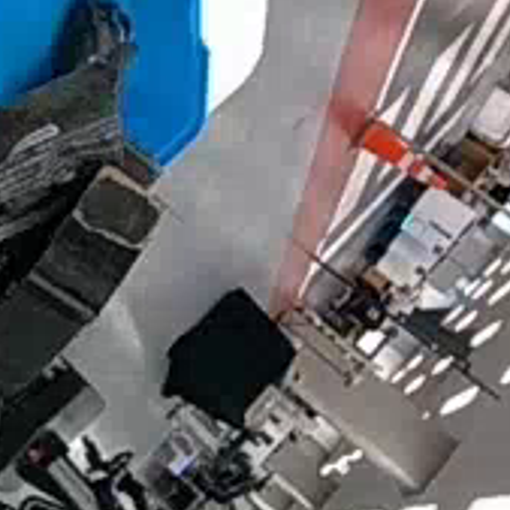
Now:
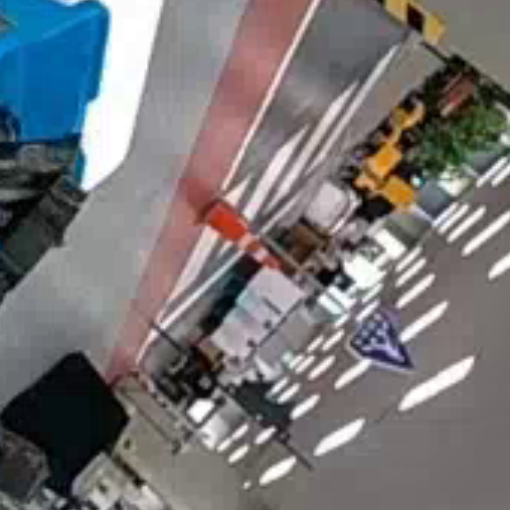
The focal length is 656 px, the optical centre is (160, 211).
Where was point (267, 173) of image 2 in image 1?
[425, 85]
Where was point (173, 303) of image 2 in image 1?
[333, 233]
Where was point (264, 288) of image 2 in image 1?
[430, 211]
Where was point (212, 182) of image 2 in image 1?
[365, 102]
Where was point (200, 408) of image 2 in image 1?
[370, 340]
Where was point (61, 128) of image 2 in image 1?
[178, 20]
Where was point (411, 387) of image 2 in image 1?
out of view
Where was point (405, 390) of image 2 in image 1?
out of view
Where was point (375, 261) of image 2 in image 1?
out of view
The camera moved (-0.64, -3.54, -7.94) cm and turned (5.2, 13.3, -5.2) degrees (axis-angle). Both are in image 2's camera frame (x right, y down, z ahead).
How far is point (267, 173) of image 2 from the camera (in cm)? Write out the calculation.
In image 1: (425, 85)
Lens distortion: small
With the camera's turn undone = (425, 85) rotated by (-5.2, -13.3, 5.2) degrees = (265, 168)
Parallax in y = 168 − 173 = -5 px, too small to triangulate
Depth by eye ≈ 607.3 cm
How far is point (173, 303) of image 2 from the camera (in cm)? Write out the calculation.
In image 1: (333, 233)
Lens distortion: small
With the camera's turn undone = (333, 233) rotated by (-5.2, -13.3, 5.2) degrees = (172, 300)
Parallax in y = 300 − 303 = -3 px, too small to triangulate
Depth by eye ≈ 683.2 cm
